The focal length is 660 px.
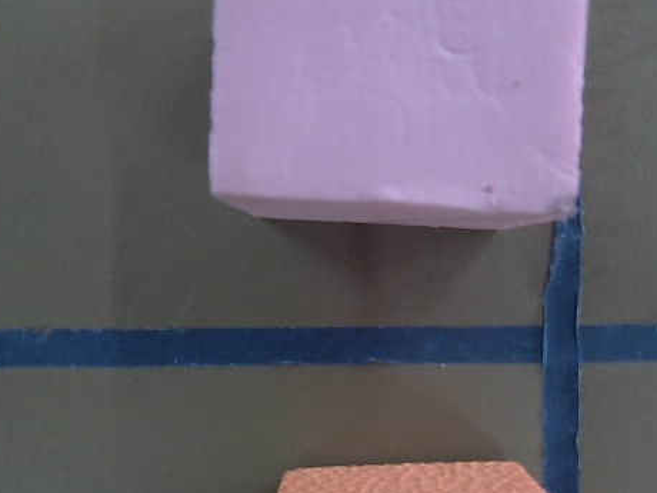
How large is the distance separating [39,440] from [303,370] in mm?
70

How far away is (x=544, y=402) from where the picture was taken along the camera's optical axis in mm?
169

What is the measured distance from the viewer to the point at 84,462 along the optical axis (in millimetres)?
171

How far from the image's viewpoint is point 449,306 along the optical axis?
0.170 metres

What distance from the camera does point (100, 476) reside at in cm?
17.1

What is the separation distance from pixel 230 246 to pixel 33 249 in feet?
0.162

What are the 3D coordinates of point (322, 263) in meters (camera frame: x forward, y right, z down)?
(0.171, -0.002, 0.004)

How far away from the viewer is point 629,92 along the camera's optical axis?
0.559 ft

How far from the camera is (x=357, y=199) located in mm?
112

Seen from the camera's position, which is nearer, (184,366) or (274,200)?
(274,200)

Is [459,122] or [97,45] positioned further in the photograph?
[97,45]

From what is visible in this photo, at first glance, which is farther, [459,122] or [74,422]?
[74,422]

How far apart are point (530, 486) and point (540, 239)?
62mm

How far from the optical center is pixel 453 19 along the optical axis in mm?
111

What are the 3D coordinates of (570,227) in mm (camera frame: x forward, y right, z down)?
(170, 63, -5)

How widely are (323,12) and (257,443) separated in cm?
10.8

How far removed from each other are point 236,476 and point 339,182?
0.095 m

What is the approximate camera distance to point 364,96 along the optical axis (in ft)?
0.365

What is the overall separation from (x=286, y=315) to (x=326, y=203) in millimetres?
61

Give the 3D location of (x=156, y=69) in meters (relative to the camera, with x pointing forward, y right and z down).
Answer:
(0.173, -0.043, -0.044)

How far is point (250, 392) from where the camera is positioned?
170 millimetres
